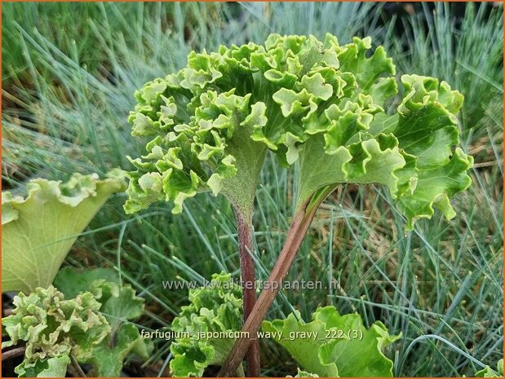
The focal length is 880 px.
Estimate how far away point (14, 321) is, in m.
0.574
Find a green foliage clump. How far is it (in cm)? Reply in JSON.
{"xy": [299, 125], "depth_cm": 52.9}
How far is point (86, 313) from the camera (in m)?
0.594
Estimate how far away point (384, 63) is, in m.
0.570
